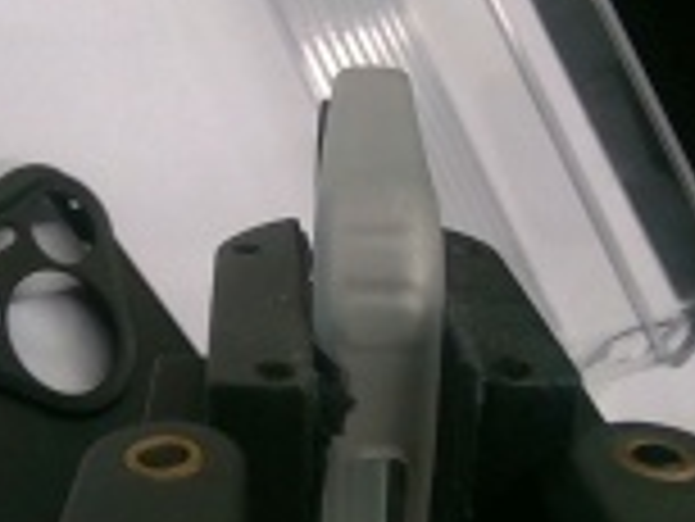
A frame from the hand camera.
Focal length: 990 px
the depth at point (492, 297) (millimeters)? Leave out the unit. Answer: 97
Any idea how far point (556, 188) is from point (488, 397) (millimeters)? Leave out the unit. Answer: 392
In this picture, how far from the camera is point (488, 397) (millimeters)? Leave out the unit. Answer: 79
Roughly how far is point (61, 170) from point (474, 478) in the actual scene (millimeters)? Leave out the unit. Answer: 191
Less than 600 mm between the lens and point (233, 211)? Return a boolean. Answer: True
